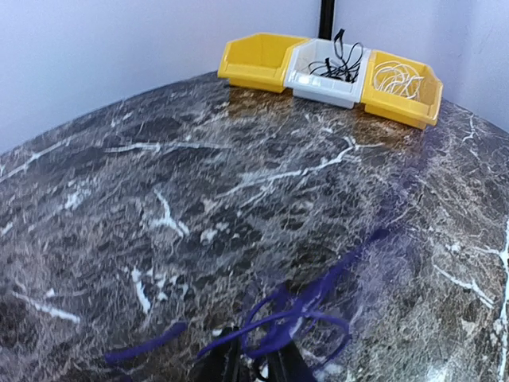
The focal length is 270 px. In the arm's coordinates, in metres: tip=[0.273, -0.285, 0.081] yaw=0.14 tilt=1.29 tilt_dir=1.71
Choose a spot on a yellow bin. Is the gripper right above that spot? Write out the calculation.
Yellow bin: at (419, 113)
Where the gripper would land: (253, 374)
Error right in the image ≈ 0.244 m
Error up in the image ≈ 0.288 m
Image right, in the arm's axes = (cos(yaw), sin(yaw)) = (cos(0.14), sin(0.14)) = (0.990, 0.140)
Image up, in the arm's axes = (-sin(yaw), cos(yaw)) = (-0.140, 0.990)
Move = error right * image right + error up * image up = 0.244 * (0.990, 0.140) + 0.288 * (-0.140, 0.990) = (0.201, 0.319) m
New position = tip + move = (0.273, -0.285) + (0.201, 0.319) = (0.474, 0.034) m
Distance to move = sqrt(0.201^2 + 0.319^2) = 0.377 m
Lined up (within 0.02 m)? 0.377 >= 0.02, so no
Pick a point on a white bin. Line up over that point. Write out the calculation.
White bin: at (312, 87)
Where the gripper would land: (253, 374)
Error right in the image ≈ 0.094 m
Error up in the image ≈ 0.362 m
Image right, in the arm's axes = (cos(yaw), sin(yaw)) = (cos(0.14), sin(0.14)) = (0.990, 0.140)
Image up, in the arm's axes = (-sin(yaw), cos(yaw)) = (-0.140, 0.990)
Move = error right * image right + error up * image up = 0.094 * (0.990, 0.140) + 0.362 * (-0.140, 0.990) = (0.042, 0.372) m
New position = tip + move = (0.273, -0.285) + (0.042, 0.372) = (0.315, 0.087) m
Distance to move = sqrt(0.042^2 + 0.372^2) = 0.374 m
Lined up before the move (within 0.02 m)? 0.374 >= 0.02, so no
